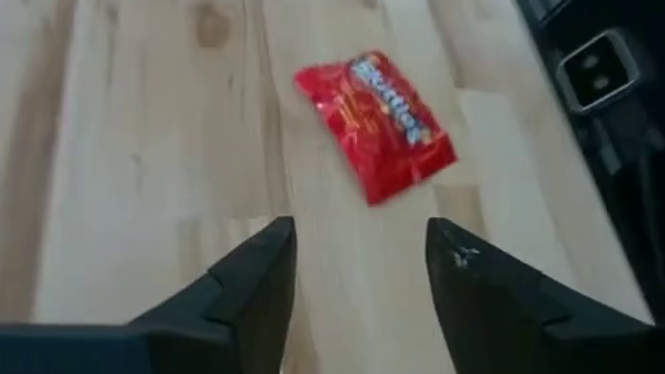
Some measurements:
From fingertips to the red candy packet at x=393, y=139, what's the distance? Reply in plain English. About 13.2 cm straight-line.
